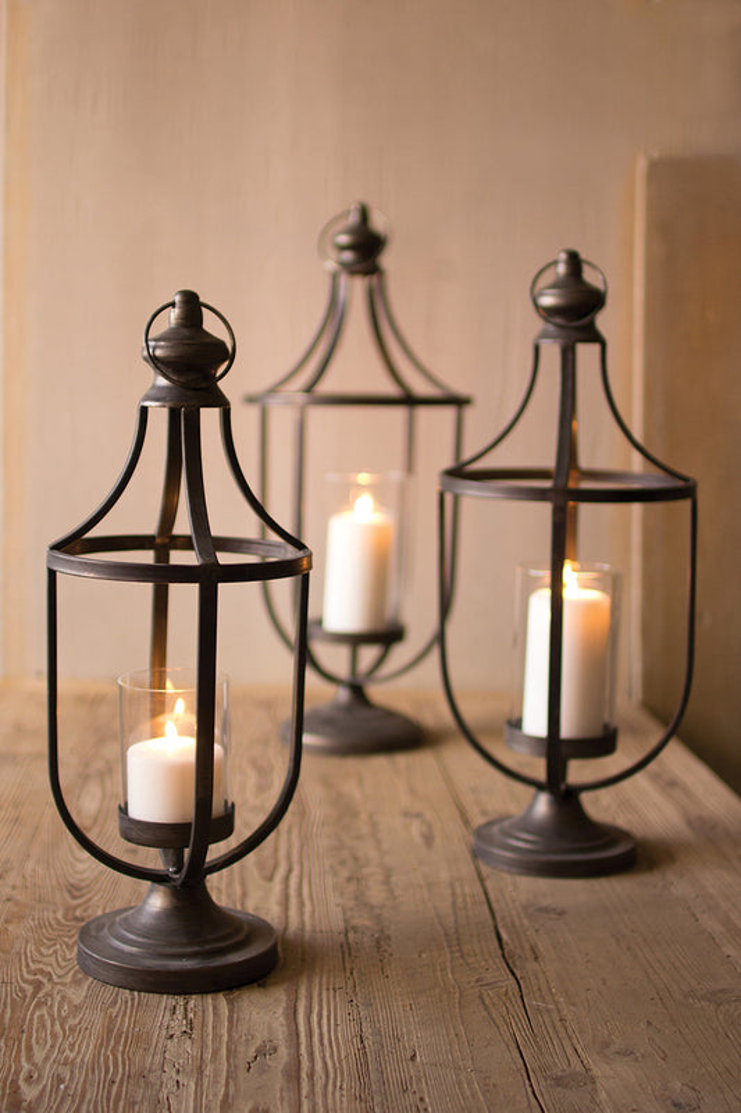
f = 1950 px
[request] Estimate the distance between the camera and point <740, 386>.
(A) 10.3 ft (B) 7.0 ft (C) 4.7 ft (D) 15.2 ft
[reply] (B)
[request] Give me the depth of the metal ring band @ <167, 373>.
(A) 3.1 ft (B) 4.4 ft
[reply] (B)
[request] What's the camera depth reading for the glass candle holder @ <576, 653>?
(A) 1.9 ft (B) 3.1 ft (C) 5.3 ft
[reply] (C)
[request] Camera-to-lantern pedestal base @ <177, 943> range?
(A) 17.5 ft (B) 4.6 ft (C) 2.3 ft (D) 9.0 ft
[reply] (B)
[request] Which object lies further away from the lens, point <734, 329> or the metal lantern @ <159, 692>?
(A) the metal lantern @ <159, 692> (B) point <734, 329>
[reply] (B)
[request] Now determine: point <186, 917> or point <389, 515>, which is farther from the camera?
(A) point <389, 515> (B) point <186, 917>
[reply] (A)
